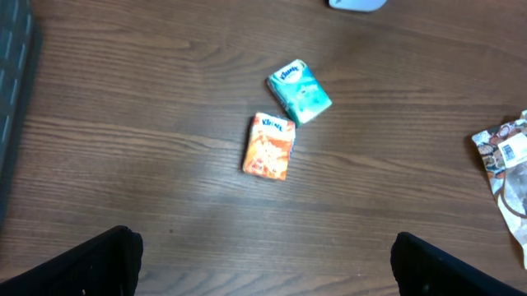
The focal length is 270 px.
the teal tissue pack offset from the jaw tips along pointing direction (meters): 0.268
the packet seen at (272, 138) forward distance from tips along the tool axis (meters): 0.221
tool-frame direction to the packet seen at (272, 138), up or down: down
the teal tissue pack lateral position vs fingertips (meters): 0.036 to the right
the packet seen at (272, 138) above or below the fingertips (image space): above
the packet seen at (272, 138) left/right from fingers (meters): 0.009 to the right
